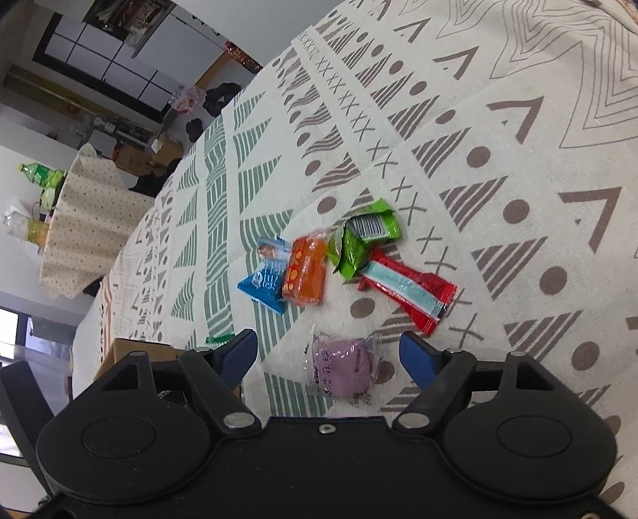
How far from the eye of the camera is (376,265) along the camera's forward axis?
0.624ft

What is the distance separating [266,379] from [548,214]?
238 mm

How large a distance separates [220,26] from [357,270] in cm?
137.2

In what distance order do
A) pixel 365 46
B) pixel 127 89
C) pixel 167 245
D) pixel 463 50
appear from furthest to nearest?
pixel 127 89 → pixel 167 245 → pixel 365 46 → pixel 463 50

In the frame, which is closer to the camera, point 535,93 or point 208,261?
point 535,93

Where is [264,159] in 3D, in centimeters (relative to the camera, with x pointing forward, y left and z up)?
(32.6, 7.3, 11.9)

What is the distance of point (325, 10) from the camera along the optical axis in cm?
100.0

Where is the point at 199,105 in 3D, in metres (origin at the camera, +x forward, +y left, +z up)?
(1.964, 1.008, 1.237)

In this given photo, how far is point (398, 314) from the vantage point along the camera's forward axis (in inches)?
7.19

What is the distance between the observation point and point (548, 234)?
0.437 feet

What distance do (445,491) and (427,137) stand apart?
21.6 centimetres

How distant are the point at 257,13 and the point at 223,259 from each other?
1267 millimetres

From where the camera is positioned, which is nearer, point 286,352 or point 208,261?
point 286,352

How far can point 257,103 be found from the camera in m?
0.39

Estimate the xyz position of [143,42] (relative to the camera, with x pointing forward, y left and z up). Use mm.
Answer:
(1554, 1485, 1780)

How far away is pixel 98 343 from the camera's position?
2.207ft

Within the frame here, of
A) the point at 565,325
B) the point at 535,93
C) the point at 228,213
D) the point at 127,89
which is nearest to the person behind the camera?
the point at 565,325

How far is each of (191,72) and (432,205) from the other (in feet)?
8.91

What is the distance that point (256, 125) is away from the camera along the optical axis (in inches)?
14.51

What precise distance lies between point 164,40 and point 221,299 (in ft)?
8.39

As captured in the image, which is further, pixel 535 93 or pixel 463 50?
pixel 463 50

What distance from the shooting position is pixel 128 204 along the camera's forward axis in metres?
0.85

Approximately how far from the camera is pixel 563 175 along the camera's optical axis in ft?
0.43
